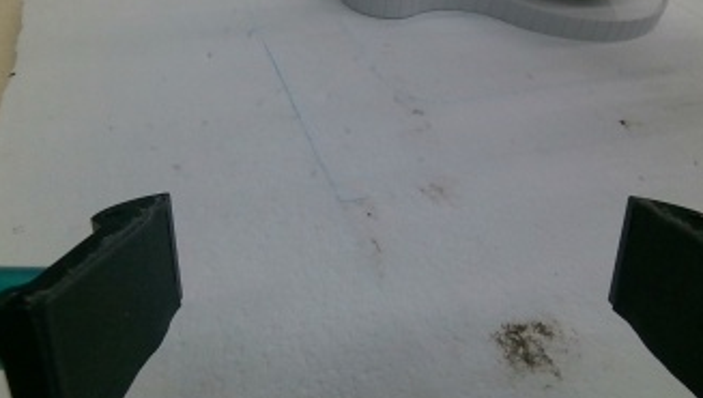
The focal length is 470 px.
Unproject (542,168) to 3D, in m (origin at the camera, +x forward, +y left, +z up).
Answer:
(0.222, -0.091, 0.014)

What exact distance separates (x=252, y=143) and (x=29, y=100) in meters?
0.112

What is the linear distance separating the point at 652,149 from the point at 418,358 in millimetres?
176

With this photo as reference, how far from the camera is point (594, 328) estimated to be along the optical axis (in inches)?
6.59

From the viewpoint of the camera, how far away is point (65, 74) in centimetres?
23.7

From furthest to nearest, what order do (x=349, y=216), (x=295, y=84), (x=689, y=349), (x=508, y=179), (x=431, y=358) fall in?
(x=295, y=84)
(x=508, y=179)
(x=349, y=216)
(x=431, y=358)
(x=689, y=349)

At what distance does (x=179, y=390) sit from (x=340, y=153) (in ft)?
0.388

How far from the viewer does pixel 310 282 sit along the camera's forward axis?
0.169 metres

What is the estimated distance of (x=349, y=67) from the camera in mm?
264

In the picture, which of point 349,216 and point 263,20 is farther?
point 263,20

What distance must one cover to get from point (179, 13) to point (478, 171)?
208 mm

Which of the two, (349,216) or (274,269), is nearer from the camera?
(274,269)

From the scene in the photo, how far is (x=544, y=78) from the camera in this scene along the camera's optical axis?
0.902 feet

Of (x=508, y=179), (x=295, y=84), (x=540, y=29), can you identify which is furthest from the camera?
(x=540, y=29)

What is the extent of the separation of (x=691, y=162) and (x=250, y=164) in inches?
8.62

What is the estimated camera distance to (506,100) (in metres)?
0.257

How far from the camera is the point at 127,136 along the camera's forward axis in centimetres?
21.1

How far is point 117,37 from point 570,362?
0.908 ft

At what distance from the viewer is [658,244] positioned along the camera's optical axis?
0.238 feet

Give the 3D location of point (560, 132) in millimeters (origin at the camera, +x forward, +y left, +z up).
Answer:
(242, -108, 35)

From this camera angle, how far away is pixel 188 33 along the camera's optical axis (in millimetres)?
273

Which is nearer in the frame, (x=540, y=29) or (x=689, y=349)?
(x=689, y=349)

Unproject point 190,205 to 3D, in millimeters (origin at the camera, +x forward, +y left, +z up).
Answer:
(188, 65, -3)
